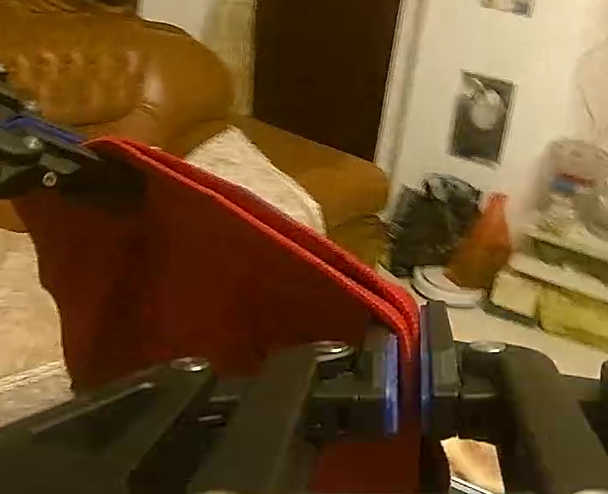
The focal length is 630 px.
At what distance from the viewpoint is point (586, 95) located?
7.551 feet

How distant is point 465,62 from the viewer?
2585 mm

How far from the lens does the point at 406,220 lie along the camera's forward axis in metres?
2.664

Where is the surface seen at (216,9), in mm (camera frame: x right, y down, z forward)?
(-458, -1146, 2988)

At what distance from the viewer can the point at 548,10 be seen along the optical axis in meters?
2.300

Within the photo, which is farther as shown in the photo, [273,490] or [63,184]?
[63,184]

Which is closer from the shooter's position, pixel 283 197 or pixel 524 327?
pixel 283 197

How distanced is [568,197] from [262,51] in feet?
5.908

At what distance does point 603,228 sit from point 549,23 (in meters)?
0.853

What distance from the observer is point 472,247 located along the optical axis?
8.161 feet

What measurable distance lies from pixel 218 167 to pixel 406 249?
0.997m

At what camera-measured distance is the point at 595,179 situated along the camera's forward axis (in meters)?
2.256

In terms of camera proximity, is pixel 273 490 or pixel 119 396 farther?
pixel 119 396

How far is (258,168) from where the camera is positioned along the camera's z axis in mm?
1949

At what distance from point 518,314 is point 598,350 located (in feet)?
1.129

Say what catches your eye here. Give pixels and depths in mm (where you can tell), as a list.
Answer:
- cloth (234, 265)
- brown sofa (96, 67): 1976 mm

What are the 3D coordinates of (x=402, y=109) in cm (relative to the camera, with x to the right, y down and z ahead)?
(44.1, -62.4, 284.1)

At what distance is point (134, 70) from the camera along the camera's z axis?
6.801 feet
